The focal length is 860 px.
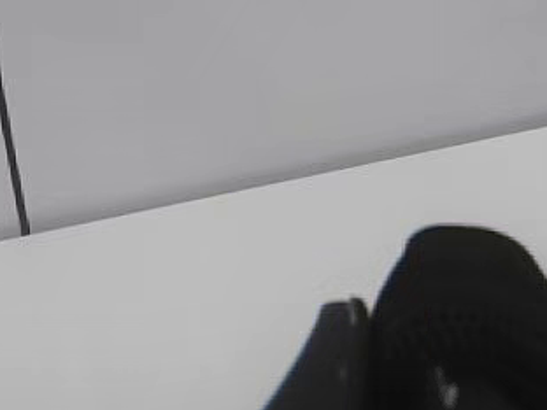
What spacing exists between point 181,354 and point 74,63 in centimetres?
16.1

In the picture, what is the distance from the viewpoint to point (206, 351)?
435 mm

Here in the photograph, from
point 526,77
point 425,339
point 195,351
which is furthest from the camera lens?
point 526,77

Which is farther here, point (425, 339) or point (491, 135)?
point (491, 135)

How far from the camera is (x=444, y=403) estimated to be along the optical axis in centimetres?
9.0

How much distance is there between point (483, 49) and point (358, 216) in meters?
0.15

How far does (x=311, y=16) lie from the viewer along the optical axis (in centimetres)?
49.6

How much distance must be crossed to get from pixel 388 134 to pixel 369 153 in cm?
1.8

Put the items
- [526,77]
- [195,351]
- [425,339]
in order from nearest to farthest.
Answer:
[425,339]
[195,351]
[526,77]

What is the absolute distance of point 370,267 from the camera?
48.2 centimetres

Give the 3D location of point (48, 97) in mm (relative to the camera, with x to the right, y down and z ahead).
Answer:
(-118, -57, 468)

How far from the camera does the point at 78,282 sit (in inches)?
18.67

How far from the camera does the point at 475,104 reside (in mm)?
580

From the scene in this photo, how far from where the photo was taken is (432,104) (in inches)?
22.28

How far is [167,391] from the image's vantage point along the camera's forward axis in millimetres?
415

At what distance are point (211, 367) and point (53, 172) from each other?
0.15 m

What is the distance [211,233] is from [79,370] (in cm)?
11.2

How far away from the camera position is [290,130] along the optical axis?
1.763 ft

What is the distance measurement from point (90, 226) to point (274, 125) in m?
0.12

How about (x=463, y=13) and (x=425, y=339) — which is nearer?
(x=425, y=339)

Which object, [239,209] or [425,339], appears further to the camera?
[239,209]

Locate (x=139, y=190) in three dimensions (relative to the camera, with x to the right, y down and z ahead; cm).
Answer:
(-7.8, -0.9, 52.2)

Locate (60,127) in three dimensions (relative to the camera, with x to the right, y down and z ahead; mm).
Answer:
(-114, -43, 480)
